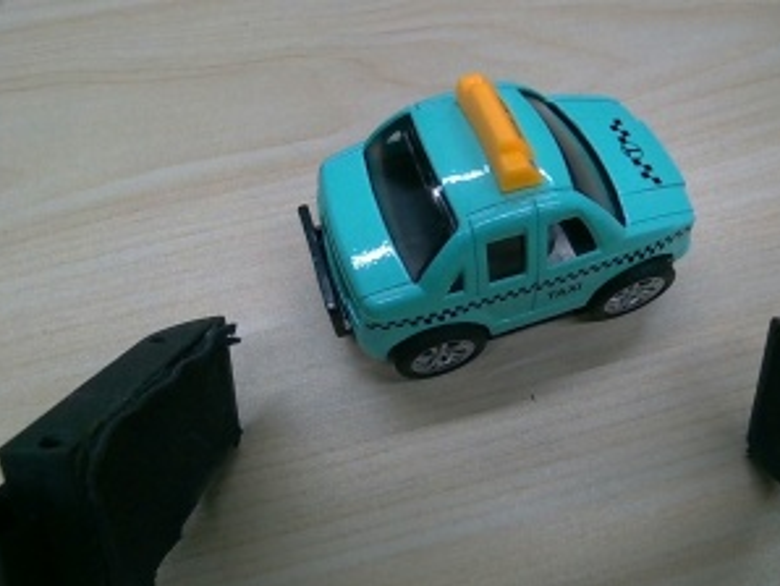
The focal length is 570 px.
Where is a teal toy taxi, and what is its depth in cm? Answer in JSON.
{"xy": [506, 213], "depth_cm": 8.2}
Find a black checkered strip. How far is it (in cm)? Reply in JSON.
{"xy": [624, 260], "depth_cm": 9.5}
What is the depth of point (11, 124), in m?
0.135
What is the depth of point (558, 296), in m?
0.098
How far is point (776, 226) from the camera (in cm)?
11.9
